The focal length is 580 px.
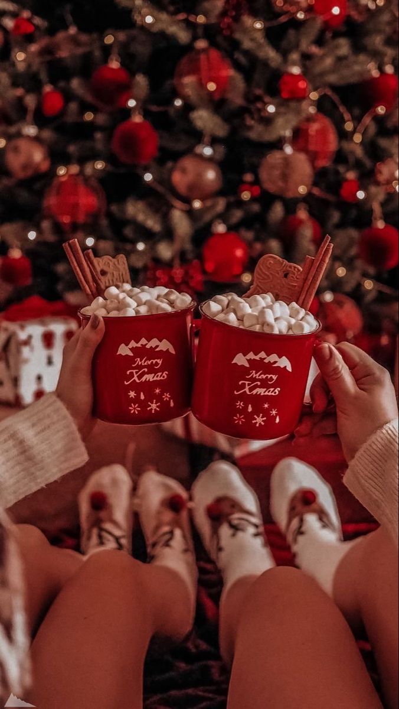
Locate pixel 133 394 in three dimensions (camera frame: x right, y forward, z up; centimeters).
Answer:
(-7, 64, -4)

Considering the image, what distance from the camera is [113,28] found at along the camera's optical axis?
1.86 m

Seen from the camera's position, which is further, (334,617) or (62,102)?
(62,102)

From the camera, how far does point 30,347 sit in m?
1.59

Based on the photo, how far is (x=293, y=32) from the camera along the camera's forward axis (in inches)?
66.7

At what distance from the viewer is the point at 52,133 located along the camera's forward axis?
5.96ft

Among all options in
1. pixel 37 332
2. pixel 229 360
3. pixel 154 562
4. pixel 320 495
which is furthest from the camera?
pixel 37 332

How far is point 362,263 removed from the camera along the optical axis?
1812 mm

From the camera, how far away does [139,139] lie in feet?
5.30

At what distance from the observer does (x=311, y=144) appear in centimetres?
168

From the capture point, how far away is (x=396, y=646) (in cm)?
58

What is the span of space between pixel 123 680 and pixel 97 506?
1.94 ft

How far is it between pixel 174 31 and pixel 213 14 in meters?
0.13

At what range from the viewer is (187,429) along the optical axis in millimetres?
1593

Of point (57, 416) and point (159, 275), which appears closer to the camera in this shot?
point (57, 416)

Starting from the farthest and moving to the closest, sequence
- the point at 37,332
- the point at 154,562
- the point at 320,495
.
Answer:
the point at 37,332, the point at 320,495, the point at 154,562

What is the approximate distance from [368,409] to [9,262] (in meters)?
1.37

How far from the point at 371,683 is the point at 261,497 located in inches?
28.5

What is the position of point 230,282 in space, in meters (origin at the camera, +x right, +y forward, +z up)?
(0.10, 1.79, 0.22)

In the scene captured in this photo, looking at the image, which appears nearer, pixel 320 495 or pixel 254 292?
pixel 254 292

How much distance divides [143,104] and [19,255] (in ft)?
1.97

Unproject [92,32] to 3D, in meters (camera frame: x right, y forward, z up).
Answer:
(-0.34, 1.86, 1.03)

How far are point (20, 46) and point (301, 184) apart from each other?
0.94 metres
